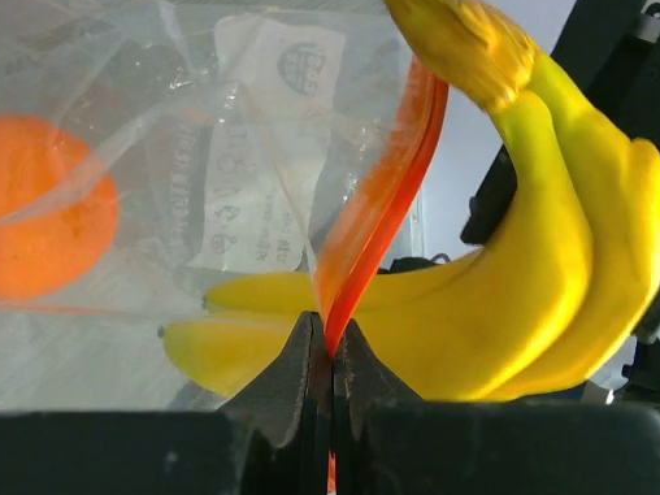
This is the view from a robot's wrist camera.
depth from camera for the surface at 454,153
82 cm.
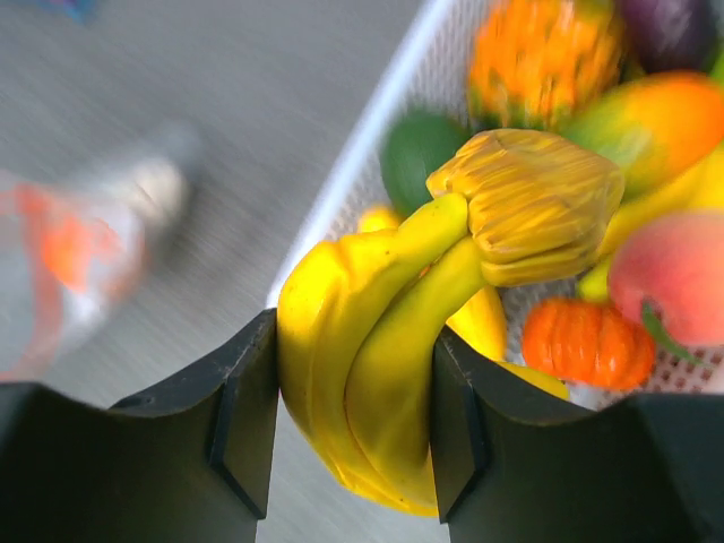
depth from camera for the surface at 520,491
6 cm.
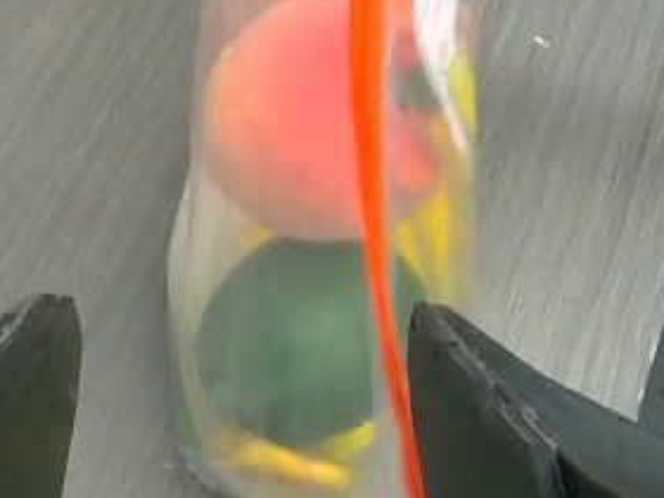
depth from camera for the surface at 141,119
45 cm.
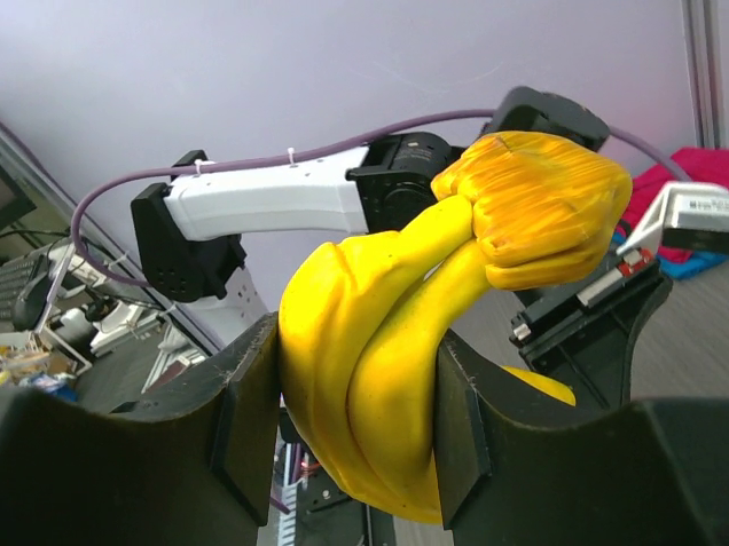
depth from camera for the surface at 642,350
55 cm.
